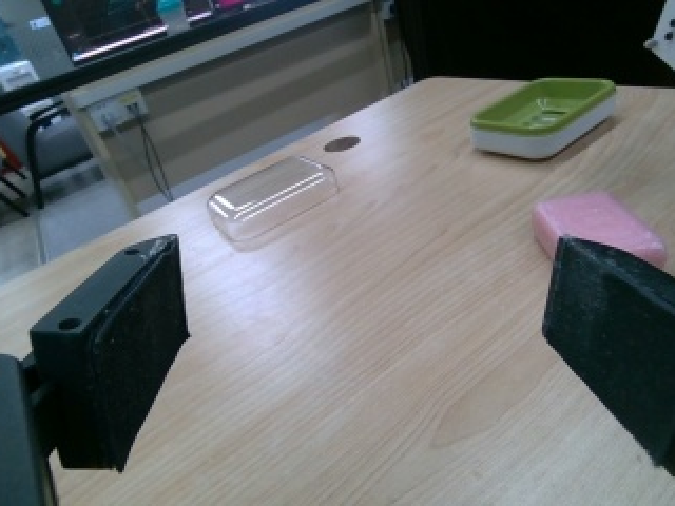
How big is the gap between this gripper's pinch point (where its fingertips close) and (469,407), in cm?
17.2

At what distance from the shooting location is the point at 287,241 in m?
0.44

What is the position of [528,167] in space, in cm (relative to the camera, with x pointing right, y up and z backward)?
(17.9, 8.0, -43.7)

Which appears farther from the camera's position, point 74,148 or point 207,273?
point 74,148

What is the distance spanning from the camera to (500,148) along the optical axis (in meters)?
0.46

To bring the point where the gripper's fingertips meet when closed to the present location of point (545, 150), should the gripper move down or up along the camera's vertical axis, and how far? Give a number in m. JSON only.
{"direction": "up", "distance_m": 0.096}

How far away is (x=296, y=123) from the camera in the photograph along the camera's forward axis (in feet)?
5.56

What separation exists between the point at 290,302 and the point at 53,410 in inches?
11.79

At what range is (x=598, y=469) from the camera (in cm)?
20.8

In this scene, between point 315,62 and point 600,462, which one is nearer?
point 600,462

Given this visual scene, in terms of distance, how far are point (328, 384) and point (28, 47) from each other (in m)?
2.01

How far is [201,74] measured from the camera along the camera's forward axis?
145.9 centimetres

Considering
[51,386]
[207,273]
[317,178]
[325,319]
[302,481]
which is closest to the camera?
[51,386]

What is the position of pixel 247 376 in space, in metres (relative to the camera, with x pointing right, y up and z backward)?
(-0.061, -0.084, -0.309)

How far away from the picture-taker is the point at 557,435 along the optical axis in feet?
0.74

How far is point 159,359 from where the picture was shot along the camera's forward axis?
0.09 metres

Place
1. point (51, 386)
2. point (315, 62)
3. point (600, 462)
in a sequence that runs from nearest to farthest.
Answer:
point (51, 386), point (600, 462), point (315, 62)

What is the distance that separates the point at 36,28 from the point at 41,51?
0.08 meters

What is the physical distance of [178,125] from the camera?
4.871 feet

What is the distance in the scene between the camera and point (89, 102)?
1.32 meters

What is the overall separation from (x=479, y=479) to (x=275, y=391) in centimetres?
13.2

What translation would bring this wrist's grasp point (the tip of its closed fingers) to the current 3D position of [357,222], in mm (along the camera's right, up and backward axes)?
(13, 31, -324)

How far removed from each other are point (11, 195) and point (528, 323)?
3.38 metres

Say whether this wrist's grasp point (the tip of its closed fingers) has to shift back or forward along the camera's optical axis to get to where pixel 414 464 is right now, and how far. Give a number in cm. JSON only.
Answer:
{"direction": "forward", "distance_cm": 11.8}

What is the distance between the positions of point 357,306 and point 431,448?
123mm

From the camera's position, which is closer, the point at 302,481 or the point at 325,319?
the point at 302,481

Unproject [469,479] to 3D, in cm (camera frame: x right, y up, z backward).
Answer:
(6.2, -10.7, -21.8)
